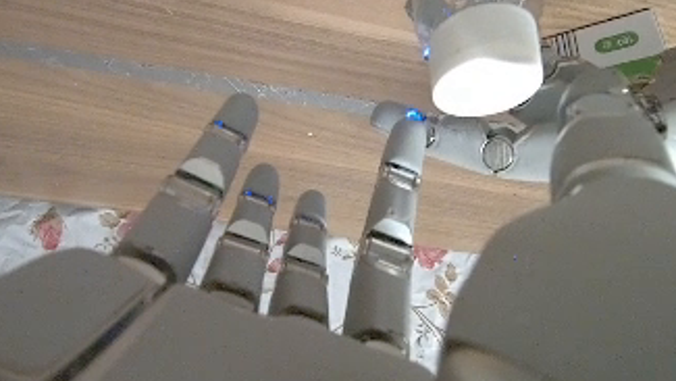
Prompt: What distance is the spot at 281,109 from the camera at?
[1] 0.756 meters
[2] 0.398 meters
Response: [2] 0.398 meters

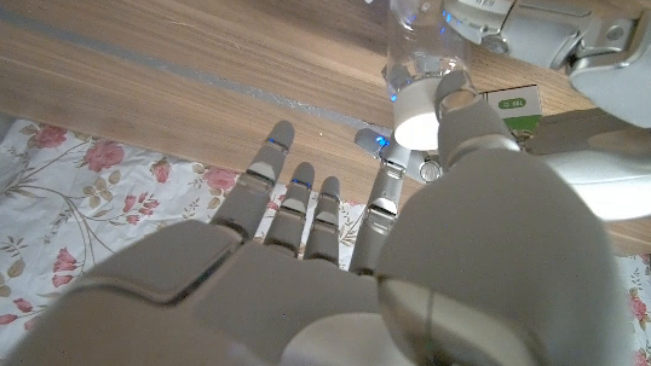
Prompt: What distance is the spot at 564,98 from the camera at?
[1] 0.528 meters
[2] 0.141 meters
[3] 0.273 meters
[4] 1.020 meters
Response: [3] 0.273 meters

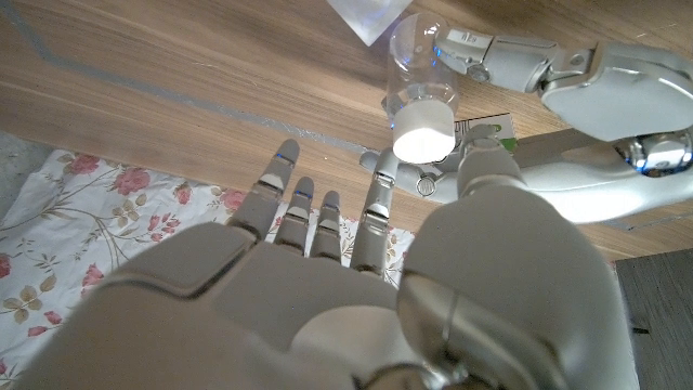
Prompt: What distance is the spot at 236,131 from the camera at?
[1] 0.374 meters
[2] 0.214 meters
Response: [1] 0.374 meters

